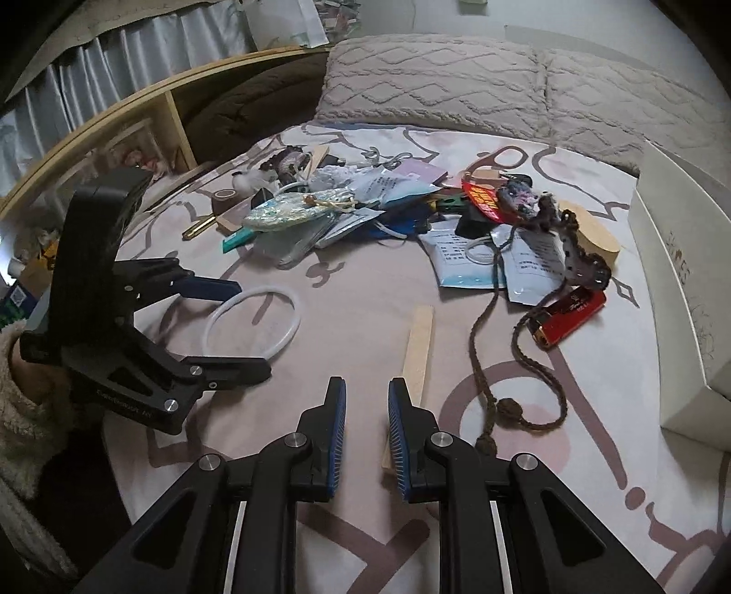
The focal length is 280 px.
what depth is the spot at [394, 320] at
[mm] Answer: About 180 millimetres from the camera.
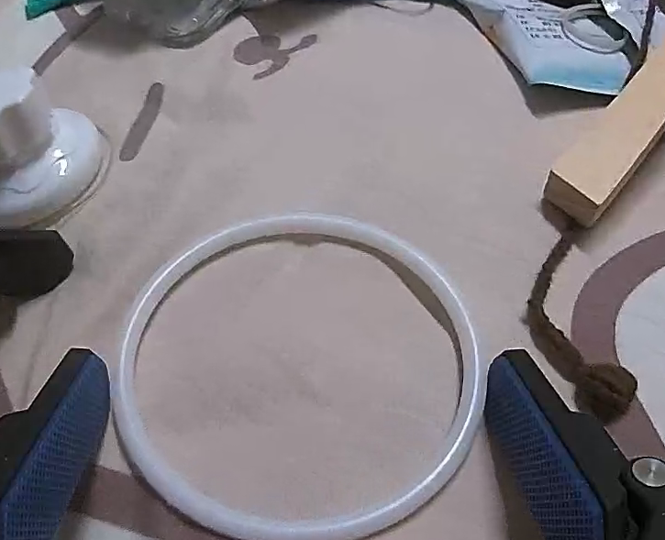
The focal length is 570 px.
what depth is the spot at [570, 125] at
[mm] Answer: About 170 millimetres from the camera.
